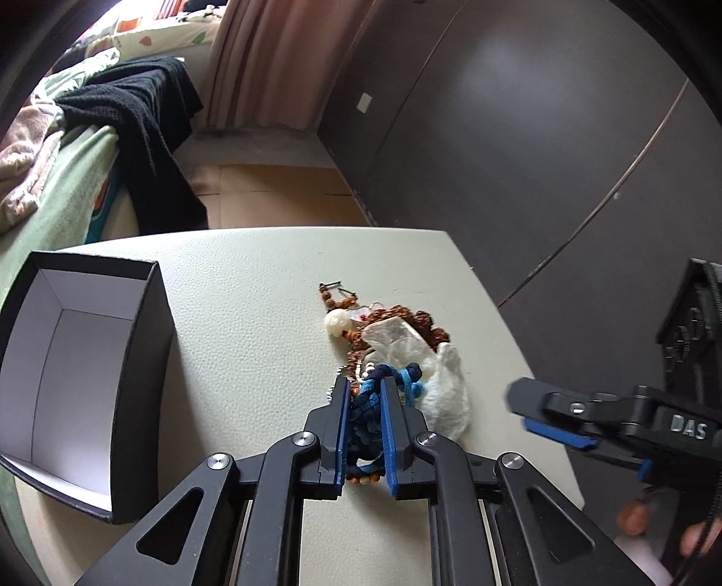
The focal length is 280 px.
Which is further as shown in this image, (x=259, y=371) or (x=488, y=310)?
(x=488, y=310)

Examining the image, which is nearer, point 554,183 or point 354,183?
point 554,183

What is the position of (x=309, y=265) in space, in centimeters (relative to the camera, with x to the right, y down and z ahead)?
(-4.2, -3.8, 21.4)

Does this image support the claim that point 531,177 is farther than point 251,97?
No

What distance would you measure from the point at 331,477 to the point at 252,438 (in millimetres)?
84

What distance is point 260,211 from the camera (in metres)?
0.87

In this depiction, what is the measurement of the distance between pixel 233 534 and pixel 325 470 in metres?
0.04

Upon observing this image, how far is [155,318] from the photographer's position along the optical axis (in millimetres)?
108

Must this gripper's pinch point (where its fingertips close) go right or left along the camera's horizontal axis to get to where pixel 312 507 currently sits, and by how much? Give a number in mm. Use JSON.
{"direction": "left", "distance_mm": 27}

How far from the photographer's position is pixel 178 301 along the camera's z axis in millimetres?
155

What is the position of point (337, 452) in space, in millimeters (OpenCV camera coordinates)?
(-8, 42, 76)

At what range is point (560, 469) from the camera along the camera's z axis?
0.19m

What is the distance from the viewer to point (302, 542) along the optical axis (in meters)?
0.11

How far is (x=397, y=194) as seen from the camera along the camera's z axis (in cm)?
89.4

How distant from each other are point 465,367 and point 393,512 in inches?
5.04

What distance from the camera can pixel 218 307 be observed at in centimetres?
16.6

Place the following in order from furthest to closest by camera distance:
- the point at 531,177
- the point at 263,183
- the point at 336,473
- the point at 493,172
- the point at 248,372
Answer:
the point at 263,183, the point at 493,172, the point at 531,177, the point at 248,372, the point at 336,473

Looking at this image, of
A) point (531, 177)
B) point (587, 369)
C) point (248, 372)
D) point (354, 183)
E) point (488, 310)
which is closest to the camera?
point (248, 372)

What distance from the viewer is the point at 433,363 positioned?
15.3cm

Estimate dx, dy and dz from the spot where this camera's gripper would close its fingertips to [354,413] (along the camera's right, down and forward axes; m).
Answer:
(-0.004, 0.008, -0.016)

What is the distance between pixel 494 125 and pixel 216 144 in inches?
47.08

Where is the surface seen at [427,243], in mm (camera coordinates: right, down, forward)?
(70, -77, 291)

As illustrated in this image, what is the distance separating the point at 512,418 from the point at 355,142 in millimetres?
1223

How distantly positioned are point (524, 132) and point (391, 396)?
0.69 metres

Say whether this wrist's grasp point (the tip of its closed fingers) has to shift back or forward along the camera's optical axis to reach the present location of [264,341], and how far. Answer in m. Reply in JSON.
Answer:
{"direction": "forward", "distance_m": 0.036}

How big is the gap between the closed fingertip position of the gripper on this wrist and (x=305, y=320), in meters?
0.07

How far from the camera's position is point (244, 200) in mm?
875
